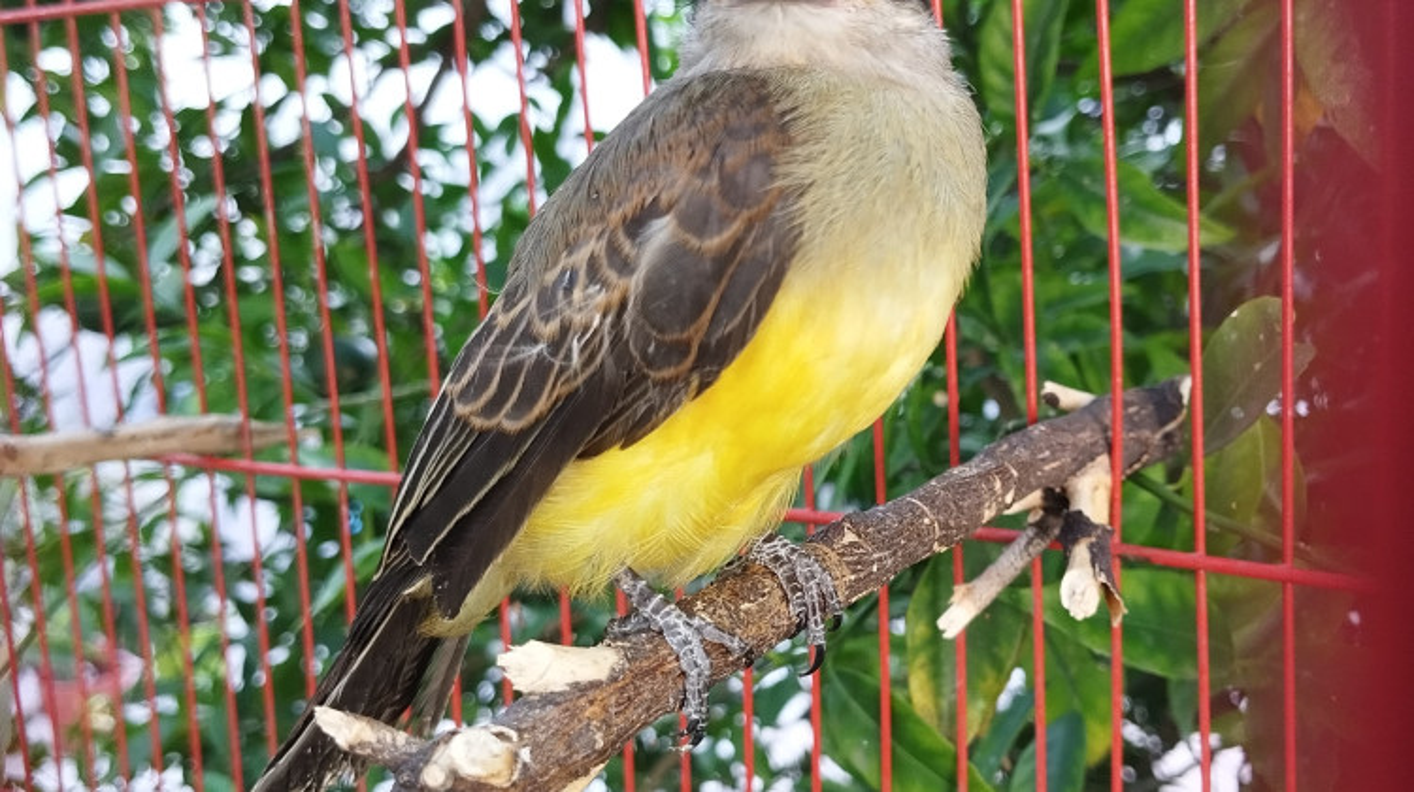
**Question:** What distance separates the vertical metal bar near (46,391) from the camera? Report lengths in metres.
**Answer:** approx. 0.482 metres

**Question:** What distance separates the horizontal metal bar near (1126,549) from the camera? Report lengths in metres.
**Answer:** approx. 0.379 metres

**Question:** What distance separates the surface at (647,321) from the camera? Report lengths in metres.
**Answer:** approx. 0.351 metres

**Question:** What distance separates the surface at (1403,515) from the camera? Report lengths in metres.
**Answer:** approx. 0.195 metres

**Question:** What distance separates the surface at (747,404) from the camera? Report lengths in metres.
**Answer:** approx. 0.348 metres

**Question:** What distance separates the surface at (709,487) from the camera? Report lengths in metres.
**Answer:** approx. 0.360 metres

